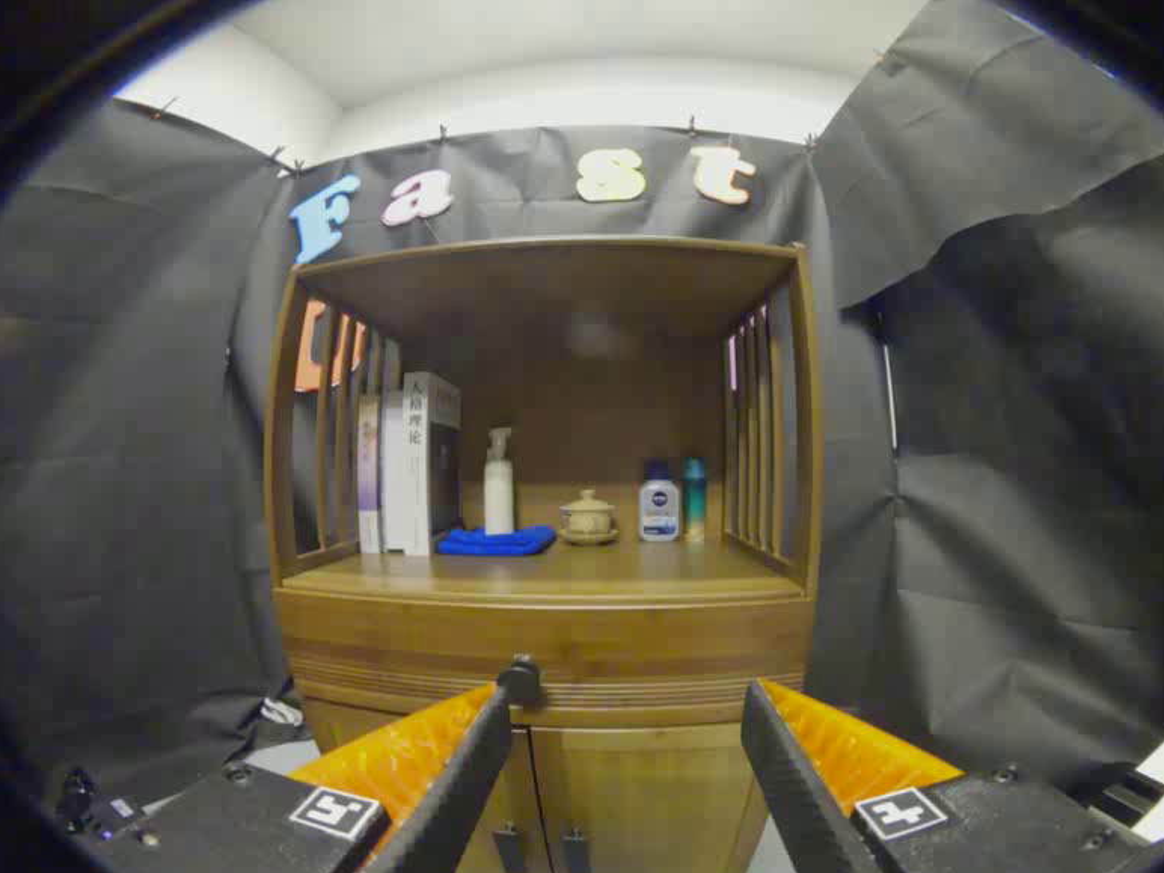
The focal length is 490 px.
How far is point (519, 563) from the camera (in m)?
0.56
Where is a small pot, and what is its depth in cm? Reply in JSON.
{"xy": [590, 513], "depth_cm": 68.3}
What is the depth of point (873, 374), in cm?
96.8
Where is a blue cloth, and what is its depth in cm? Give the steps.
Position in the image: (469, 543)
Opposite edges: (437, 545), (553, 539)
Size in pixels = sqrt((553 - 437)^2 + (545 - 539)^2) = 116 px
True size ≈ 15.6 cm
Distance = focal length * true size / size in pixels = 490 * 15.6 / 116 = 65.9 cm
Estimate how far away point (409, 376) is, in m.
0.57
